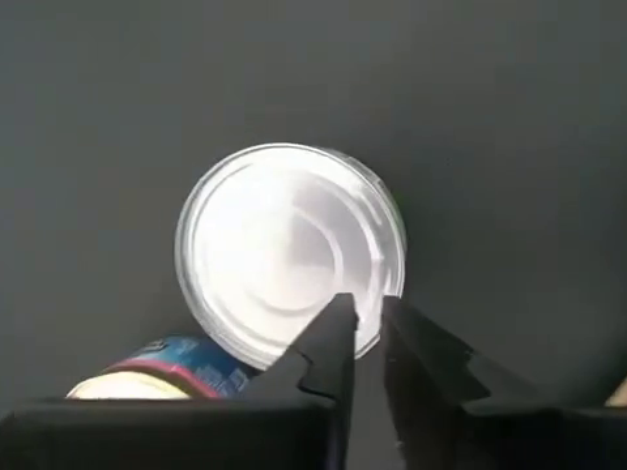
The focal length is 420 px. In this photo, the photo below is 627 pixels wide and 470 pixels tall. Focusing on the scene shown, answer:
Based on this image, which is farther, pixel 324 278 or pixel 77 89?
pixel 77 89

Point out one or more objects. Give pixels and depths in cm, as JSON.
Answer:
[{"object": "silver-topped can", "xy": [289, 248], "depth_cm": 14.2}]

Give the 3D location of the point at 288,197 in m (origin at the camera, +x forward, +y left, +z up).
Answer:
(0.136, 0.008, 0.012)

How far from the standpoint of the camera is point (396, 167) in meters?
0.166

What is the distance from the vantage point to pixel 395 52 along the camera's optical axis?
157 mm

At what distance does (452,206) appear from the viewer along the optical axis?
0.535 feet

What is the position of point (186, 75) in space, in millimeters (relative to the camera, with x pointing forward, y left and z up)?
(182, 54, 68)

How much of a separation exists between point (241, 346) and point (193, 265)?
34 mm

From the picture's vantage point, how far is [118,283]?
0.707ft

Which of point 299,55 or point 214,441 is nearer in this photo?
point 214,441

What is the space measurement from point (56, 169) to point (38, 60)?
5.0 cm

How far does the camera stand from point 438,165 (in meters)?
0.161

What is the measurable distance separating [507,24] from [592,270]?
0.095 meters

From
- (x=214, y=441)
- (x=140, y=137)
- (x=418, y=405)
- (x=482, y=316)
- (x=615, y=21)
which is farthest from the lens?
(x=140, y=137)

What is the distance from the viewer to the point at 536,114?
0.148m

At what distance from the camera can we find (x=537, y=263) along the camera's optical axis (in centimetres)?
15.8

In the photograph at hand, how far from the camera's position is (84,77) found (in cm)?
19.6

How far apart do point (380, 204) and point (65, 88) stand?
0.162 m
